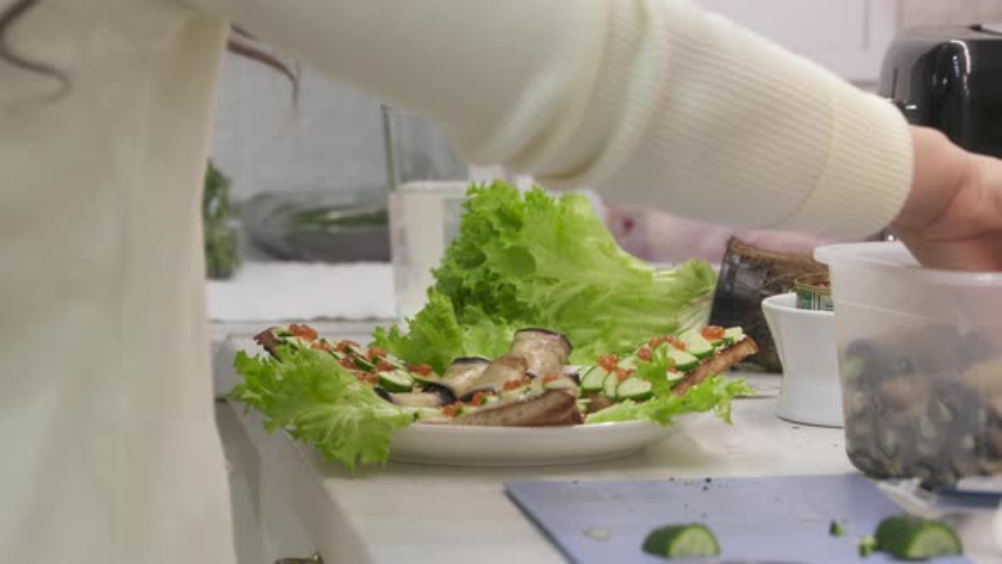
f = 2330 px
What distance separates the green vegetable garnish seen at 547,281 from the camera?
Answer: 198.9 cm
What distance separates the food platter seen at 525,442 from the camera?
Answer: 159.2 cm
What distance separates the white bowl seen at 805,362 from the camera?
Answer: 177.4 cm
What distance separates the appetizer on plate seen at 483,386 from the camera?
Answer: 166.7 cm
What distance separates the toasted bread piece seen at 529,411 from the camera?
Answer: 158.7 cm
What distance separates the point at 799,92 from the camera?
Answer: 131.6 cm
